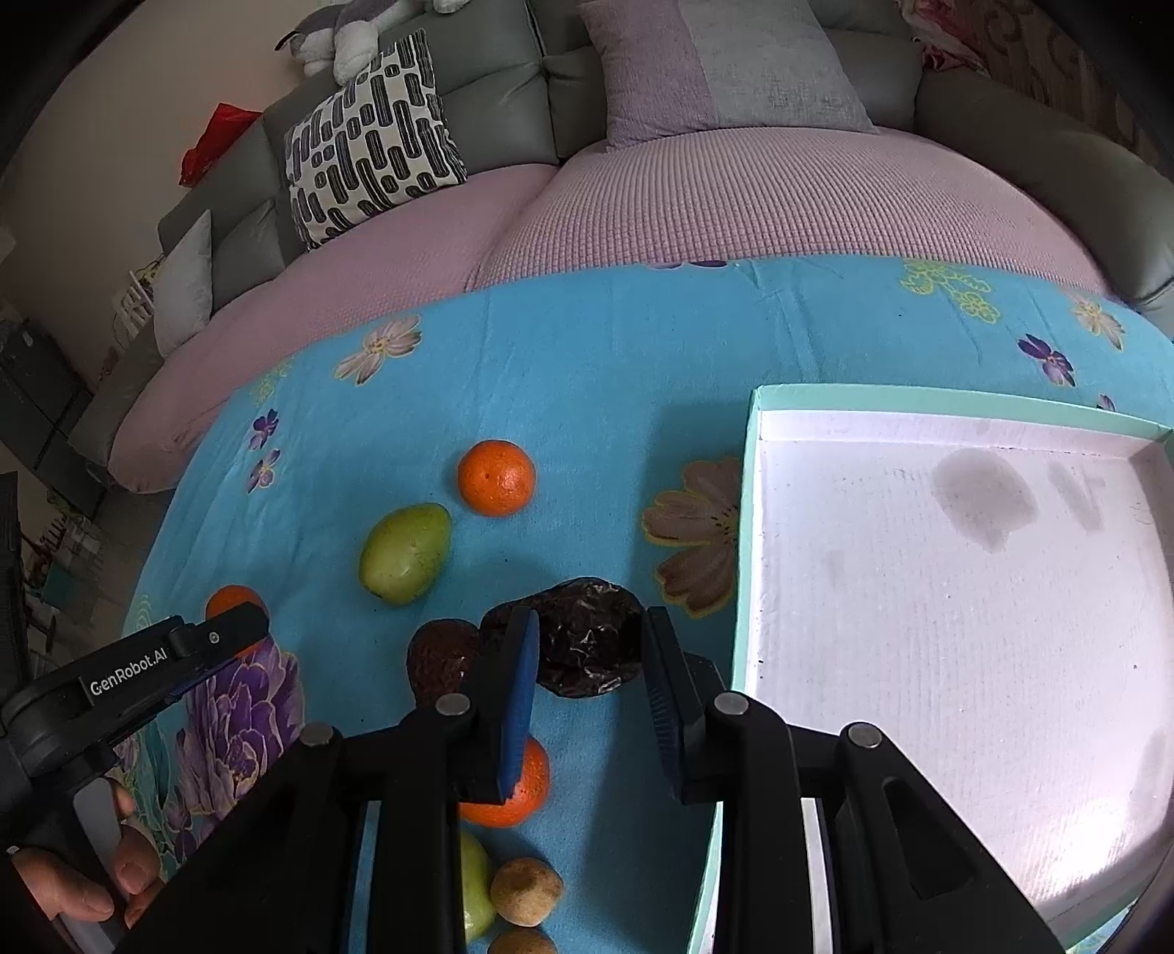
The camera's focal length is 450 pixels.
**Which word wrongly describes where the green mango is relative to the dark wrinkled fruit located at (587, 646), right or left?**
Right.

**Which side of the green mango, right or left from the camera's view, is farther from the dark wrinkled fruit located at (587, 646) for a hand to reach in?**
Left.

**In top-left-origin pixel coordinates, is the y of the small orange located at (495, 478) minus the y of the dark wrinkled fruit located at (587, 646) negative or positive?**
Negative.

